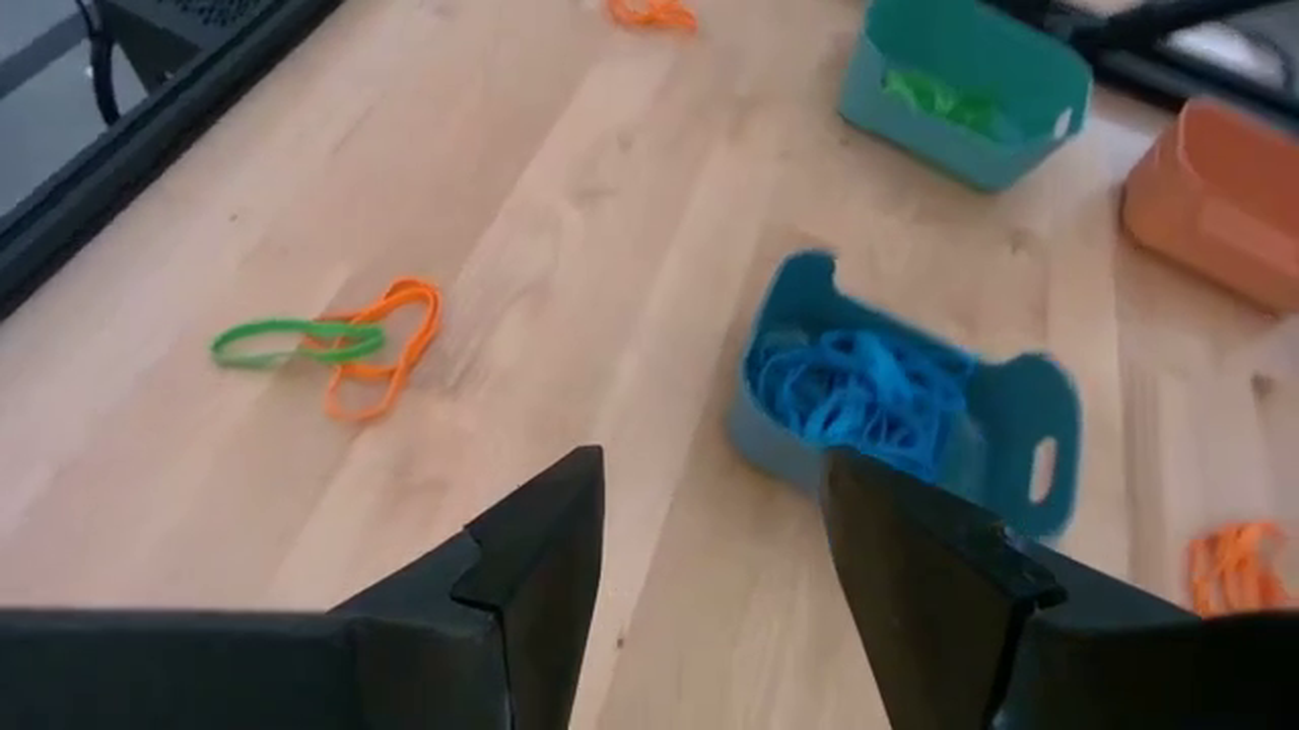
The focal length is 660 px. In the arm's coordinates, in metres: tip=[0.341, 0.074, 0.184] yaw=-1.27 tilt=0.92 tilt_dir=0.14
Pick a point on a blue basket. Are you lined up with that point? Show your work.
Blue basket: at (1021, 398)
Going straight down, the gripper lands at: (586, 657)
Error right in the picture ≈ 0.206 m
Error up in the picture ≈ 0.118 m
Picture right, in the arm's axes = (cos(yaw), sin(yaw)) = (cos(-1.27), sin(-1.27)) = (0.296, -0.955)
Picture up, in the arm's axes = (-sin(yaw), cos(yaw)) = (0.955, 0.296)
Move = error right · picture right + error up · picture up = 0.206 · (0.296, -0.955) + 0.118 · (0.955, 0.296) = (0.174, -0.162) m
Goal = tip + move = (0.341, 0.074) + (0.174, -0.162) = (0.515, -0.088) m
Length of the move = √(0.174² + (-0.162)²) = 0.238 m
Lined up (within 0.02 m)? 0.238 ≥ 0.02, so no
